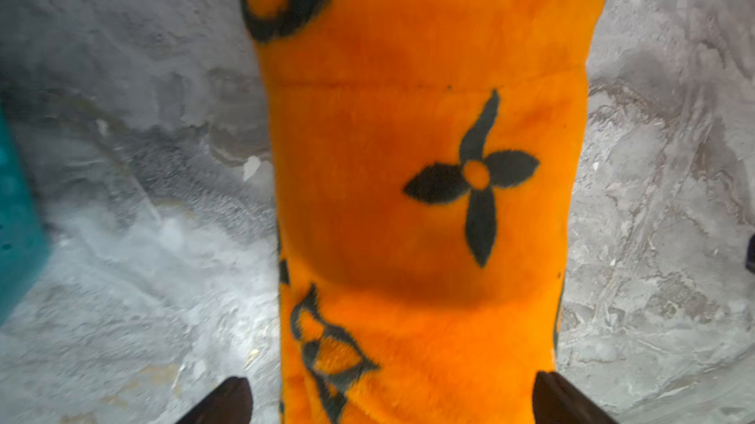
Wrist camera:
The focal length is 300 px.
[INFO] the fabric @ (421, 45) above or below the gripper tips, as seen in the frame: above
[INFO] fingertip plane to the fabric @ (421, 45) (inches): 1.9
